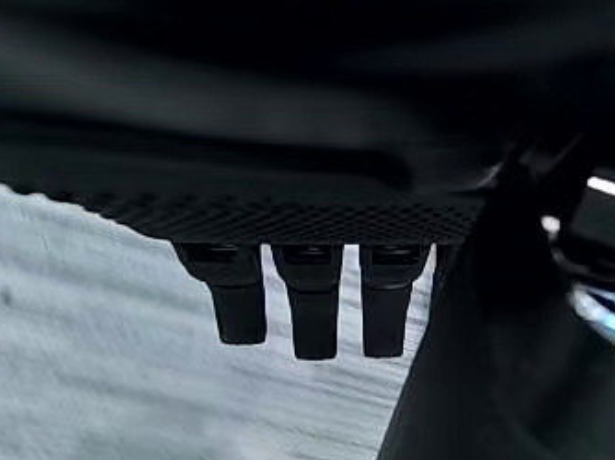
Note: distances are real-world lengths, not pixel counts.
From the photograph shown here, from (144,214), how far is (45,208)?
57.3cm

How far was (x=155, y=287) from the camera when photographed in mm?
601

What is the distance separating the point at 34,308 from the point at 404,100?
606 mm

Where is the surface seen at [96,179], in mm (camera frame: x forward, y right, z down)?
(69, -24, -5)

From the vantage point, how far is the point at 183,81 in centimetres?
5.8

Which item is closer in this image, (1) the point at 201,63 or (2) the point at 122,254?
(1) the point at 201,63

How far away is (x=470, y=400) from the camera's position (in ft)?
0.190

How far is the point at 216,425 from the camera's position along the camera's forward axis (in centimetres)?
58.2

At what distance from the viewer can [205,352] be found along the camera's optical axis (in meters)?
0.594

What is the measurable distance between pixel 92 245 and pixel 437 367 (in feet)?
1.923

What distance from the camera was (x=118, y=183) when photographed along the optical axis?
2.72 inches

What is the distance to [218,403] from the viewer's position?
0.586 metres

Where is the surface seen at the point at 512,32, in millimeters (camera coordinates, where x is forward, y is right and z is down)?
(51, 19, -18)

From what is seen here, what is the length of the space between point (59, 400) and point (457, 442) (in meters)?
0.594

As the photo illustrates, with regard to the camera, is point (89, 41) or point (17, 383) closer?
point (89, 41)

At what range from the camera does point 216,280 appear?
162mm

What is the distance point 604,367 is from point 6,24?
64 mm

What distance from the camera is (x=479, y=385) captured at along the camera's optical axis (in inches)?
2.24

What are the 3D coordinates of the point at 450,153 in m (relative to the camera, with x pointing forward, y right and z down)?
(0.057, 0.015, -0.008)

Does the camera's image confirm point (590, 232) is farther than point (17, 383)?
No

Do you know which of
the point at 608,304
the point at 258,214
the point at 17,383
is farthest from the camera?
the point at 17,383

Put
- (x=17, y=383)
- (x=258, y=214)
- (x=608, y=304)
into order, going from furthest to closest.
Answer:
(x=17, y=383) → (x=258, y=214) → (x=608, y=304)

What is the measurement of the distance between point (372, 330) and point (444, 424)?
4.64 inches
